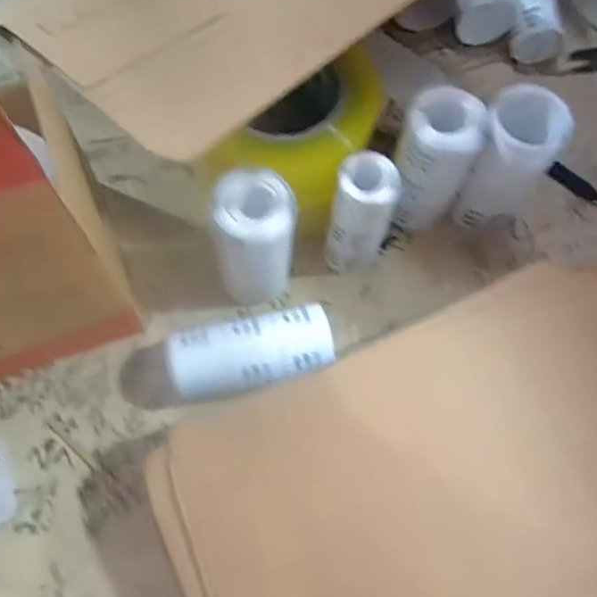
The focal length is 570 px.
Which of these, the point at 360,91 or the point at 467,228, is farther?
the point at 467,228

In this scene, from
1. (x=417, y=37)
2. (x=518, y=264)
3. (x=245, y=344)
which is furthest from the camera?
(x=417, y=37)

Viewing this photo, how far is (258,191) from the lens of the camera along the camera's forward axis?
1.044 feet

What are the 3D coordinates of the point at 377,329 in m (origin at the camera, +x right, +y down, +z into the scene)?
(0.054, 0.022, 0.397)

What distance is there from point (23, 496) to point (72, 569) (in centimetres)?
5.2

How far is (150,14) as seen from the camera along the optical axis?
399 mm

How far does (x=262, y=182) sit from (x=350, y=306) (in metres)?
0.121

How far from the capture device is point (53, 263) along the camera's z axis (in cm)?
27.5

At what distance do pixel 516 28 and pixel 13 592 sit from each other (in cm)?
53.6

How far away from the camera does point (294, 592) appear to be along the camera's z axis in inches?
11.78

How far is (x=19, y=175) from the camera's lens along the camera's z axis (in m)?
0.215

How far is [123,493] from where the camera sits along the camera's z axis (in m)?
0.346

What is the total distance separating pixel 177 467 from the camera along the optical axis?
30.4 cm

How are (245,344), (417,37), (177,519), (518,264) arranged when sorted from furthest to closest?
1. (417,37)
2. (518,264)
3. (245,344)
4. (177,519)

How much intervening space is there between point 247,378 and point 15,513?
6.23 inches

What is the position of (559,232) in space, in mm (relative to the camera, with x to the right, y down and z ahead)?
(197, -50, 437)

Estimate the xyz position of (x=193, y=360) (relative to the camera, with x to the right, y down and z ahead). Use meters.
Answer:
(-0.062, 0.037, 0.339)

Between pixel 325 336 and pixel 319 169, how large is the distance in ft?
0.378

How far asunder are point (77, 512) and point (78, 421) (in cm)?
5.4

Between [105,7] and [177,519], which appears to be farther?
[105,7]

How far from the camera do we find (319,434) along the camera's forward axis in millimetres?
320

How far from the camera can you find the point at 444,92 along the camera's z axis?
1.151 feet

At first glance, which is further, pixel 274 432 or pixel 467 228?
pixel 467 228
